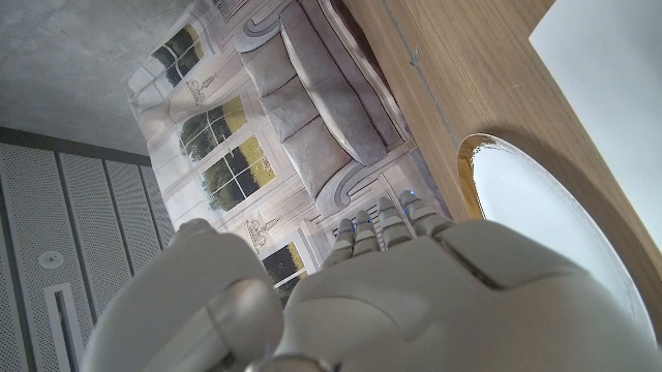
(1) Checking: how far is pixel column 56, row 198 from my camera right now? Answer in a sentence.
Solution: The depth is 112.9 cm.
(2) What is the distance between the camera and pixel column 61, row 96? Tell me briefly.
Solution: About 106.6 cm from the camera.
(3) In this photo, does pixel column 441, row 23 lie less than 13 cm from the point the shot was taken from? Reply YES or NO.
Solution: NO
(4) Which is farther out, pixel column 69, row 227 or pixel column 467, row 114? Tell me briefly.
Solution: Pixel column 69, row 227, by depth.
